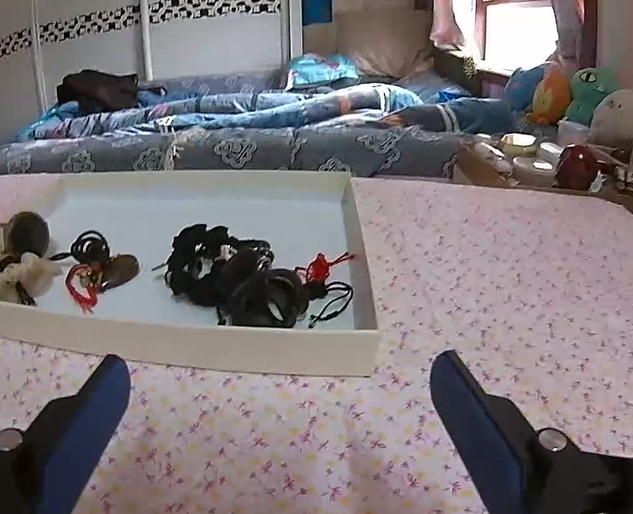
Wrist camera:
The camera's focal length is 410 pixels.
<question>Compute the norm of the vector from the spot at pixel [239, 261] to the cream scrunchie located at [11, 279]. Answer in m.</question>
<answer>0.166 meters</answer>
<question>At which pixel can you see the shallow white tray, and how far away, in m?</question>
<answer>[209, 335], 0.204 meters</answer>
